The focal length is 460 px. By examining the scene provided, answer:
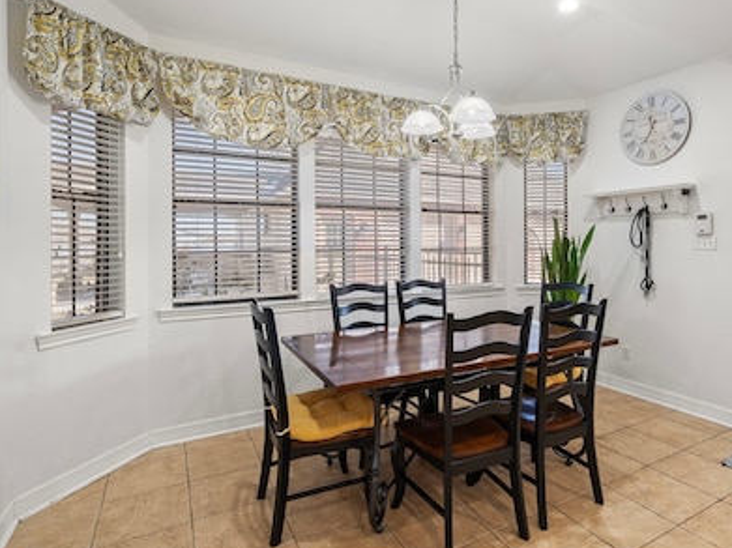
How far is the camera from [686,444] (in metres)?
2.85

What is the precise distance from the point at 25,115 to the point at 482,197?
3.45 m

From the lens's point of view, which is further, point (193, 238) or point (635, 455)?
point (193, 238)

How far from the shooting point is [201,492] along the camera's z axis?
2657 millimetres

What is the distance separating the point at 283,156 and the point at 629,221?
2914 mm

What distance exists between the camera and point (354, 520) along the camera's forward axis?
2.30 meters

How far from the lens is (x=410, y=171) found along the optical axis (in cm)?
402

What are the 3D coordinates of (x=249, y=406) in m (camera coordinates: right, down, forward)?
(-0.80, 0.94, 3.51)

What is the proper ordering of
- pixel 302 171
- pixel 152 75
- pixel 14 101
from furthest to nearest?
pixel 302 171 → pixel 152 75 → pixel 14 101

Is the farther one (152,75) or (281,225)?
(281,225)

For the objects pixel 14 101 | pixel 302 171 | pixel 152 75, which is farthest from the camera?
pixel 302 171

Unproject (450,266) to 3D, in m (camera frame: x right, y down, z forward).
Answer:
(0.83, -0.09, 4.28)

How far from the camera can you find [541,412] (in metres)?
2.05

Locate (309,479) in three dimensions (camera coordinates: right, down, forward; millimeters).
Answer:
(-284, 1130, 2696)

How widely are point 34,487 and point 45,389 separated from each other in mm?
467

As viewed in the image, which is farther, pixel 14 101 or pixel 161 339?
pixel 161 339

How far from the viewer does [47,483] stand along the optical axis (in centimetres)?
262

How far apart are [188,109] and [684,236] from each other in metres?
3.71

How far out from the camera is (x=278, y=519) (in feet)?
6.98

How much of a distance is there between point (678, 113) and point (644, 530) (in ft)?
9.57

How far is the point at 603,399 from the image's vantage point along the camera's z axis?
12.2 ft

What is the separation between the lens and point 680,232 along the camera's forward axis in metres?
3.30

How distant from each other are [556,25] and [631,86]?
41.7 inches
